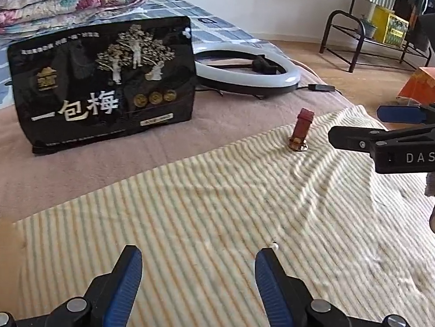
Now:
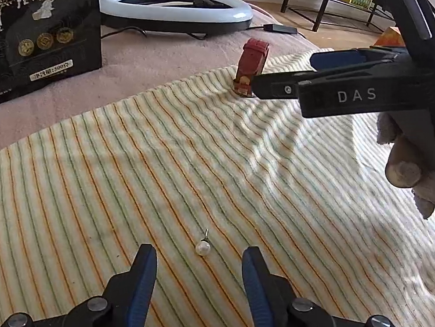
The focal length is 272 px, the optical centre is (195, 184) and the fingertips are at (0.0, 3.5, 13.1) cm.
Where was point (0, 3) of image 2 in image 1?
[120, 62]
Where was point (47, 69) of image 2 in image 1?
[153, 118]
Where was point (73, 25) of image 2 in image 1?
[176, 88]
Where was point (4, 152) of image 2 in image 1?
[133, 179]
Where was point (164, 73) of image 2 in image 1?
[239, 129]
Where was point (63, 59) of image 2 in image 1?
[166, 112]
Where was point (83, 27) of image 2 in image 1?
[183, 90]
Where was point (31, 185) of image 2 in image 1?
[159, 204]
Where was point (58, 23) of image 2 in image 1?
[165, 85]
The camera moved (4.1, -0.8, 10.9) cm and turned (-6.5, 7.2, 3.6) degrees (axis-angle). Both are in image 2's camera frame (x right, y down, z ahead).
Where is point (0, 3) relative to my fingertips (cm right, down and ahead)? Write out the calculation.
Match in image 1: (120, 62)
Lens distortion: too large to triangulate
Depth ≈ 15.6 cm
Right of the camera ≈ -17.9 cm
Down from the camera ≈ -16.5 cm
Offset = (right, down, depth) - fingertips = (-17.9, -16.5, 15.6) - (0.0, 3.5, 13.1) = (-17.9, -20.0, 2.5) cm
Between the fingers? no
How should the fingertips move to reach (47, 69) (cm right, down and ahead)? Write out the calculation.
Match in image 1: (153, 118)
Lens distortion: too large to triangulate
Depth ≈ 22.0 cm
Right of the camera ≈ -14.6 cm
Down from the camera ≈ -11.3 cm
Offset = (right, down, depth) - fingertips = (-14.6, -11.3, 22.0) - (0.0, 3.5, 13.1) = (-14.6, -14.8, 8.9) cm
Between the fingers? no
